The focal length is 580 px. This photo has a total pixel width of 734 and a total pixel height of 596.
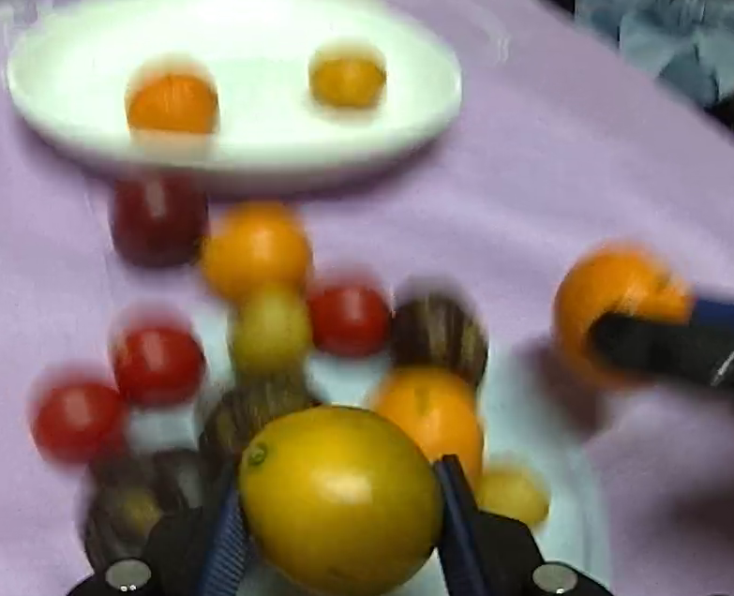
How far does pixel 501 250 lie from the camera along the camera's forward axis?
0.844 ft

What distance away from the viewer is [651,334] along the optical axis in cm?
13.8

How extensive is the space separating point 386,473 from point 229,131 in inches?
8.84

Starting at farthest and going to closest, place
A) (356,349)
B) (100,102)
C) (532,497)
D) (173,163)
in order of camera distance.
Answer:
(100,102)
(173,163)
(356,349)
(532,497)

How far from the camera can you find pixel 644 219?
0.300m

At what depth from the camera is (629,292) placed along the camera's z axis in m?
0.151

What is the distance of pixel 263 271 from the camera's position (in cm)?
18.7

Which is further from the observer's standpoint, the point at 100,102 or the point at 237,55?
the point at 237,55

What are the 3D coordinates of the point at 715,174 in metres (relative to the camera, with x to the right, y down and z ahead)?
(0.264, -0.095, 0.372)

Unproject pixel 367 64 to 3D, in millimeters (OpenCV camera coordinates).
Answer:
(1, -123, 286)

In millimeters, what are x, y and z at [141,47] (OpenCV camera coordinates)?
(-144, -164, 329)

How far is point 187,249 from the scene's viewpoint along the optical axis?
19.9cm

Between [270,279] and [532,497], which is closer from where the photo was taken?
[532,497]

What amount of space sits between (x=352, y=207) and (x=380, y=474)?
177 mm

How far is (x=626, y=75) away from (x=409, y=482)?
0.502 m

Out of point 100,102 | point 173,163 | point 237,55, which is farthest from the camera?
point 237,55

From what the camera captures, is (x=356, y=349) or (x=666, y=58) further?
(x=666, y=58)

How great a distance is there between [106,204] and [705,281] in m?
0.298

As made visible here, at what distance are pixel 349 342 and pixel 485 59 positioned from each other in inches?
12.28

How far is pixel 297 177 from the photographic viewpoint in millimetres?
234

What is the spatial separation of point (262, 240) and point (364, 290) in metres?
0.038

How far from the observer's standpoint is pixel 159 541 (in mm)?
85

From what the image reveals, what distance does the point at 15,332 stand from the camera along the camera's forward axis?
17.6 centimetres
